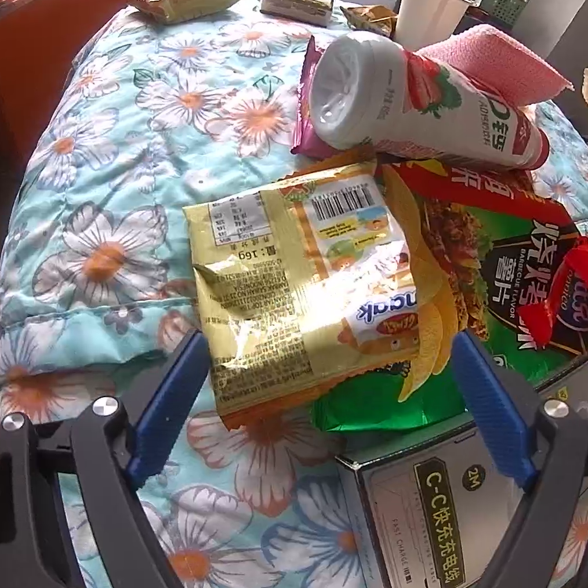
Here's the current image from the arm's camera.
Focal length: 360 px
(1) On screen, must the yellow snack wrapper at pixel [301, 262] move down or up to reach the pink sponge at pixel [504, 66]?
Options: up | down
Solution: up
(2) So in this shot, is the white paper cup right or left of the yellow snack wrapper?
Options: right | left
Solution: right
(3) Which way should someone move the pink sponge so it appears centred left-to-right in the photo, with the camera unchanged?
Options: left | right
Solution: left
(4) i need to know: does the white paper cup go farther from the camera or closer to the camera when it's moved to the pink sponge?
Options: closer | farther
Solution: closer
(5) Is the yellow snack wrapper too wide for gripper fingers that max out at 30 millimetres?
Options: Yes | No
Solution: Yes
(6) To reach the white paper cup, which is stationary, would the yellow snack wrapper move closer to the camera or farther from the camera?
Options: closer | farther
Solution: farther
(7) The white paper cup won't move. To reach it, does the yellow snack wrapper go up or down in the image?
Options: down | up
Solution: up
